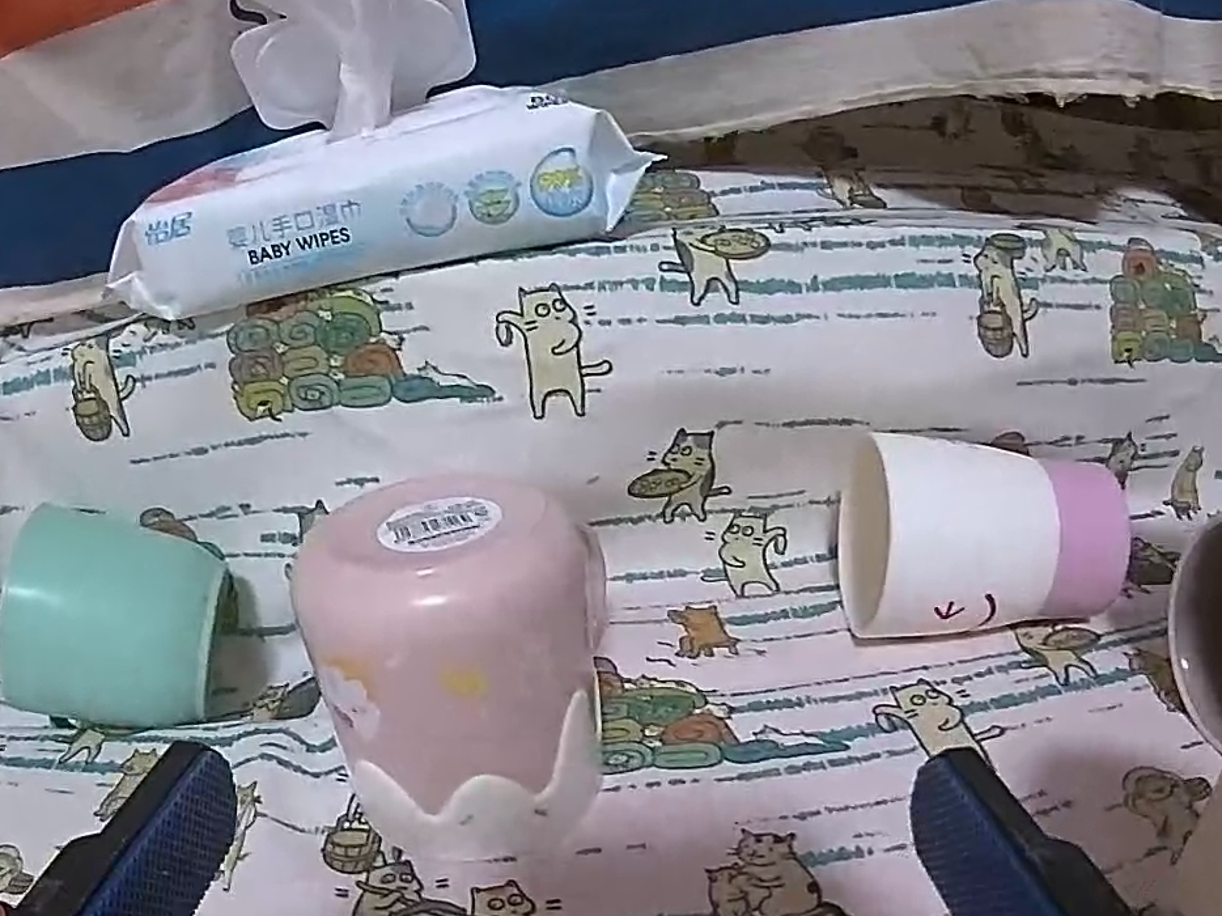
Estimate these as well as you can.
Shove the pink cup at (x=452, y=602) toward the green cup at (x=110, y=602): does it go left or right in this picture? left
Which way should I slide the picture under the crop box to centre the green cup at (x=110, y=602), right or left? right
